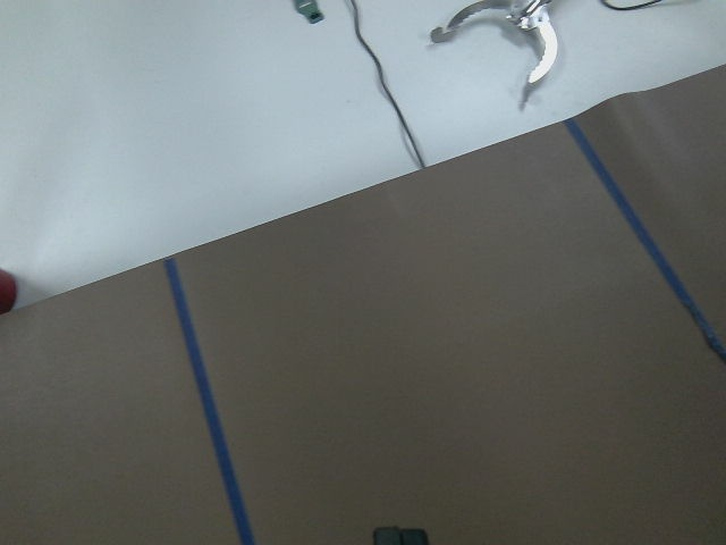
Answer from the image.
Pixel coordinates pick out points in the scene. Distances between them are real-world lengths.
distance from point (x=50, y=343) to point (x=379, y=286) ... 29 cm
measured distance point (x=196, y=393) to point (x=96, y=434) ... 9 cm
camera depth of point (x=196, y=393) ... 44 cm
